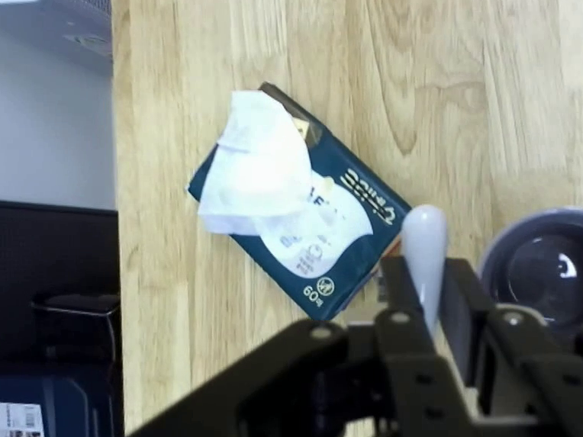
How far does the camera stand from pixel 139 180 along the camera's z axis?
0.513 metres

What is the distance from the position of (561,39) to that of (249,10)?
0.810 feet

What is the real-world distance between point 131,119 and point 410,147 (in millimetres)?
257

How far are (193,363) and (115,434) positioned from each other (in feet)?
1.359

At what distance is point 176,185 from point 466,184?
0.809 feet

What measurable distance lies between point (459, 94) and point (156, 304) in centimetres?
30.9

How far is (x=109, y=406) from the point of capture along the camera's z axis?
0.811m

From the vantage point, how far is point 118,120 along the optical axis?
1.719 feet

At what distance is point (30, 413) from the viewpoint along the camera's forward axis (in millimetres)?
835

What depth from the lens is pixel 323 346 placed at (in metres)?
0.114

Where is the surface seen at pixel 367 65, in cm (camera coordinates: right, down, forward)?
(5.9, -11.8, 43.5)

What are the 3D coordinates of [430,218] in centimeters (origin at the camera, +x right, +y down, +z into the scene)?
(4.1, 0.0, 16.4)

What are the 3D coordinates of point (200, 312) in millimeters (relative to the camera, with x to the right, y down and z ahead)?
(-77, 80, 482)

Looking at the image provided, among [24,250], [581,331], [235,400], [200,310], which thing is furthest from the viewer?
[24,250]

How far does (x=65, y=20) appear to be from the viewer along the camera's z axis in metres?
0.912

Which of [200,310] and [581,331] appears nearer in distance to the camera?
[581,331]

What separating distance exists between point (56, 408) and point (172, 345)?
42.9 centimetres

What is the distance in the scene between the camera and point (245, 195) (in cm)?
42.8

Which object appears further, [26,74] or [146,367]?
[26,74]

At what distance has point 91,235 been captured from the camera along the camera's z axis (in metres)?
1.181

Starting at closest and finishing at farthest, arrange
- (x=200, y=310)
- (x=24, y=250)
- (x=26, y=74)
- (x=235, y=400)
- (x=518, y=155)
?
(x=235, y=400), (x=518, y=155), (x=200, y=310), (x=24, y=250), (x=26, y=74)

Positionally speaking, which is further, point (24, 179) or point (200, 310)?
point (24, 179)

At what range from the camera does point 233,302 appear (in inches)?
18.51
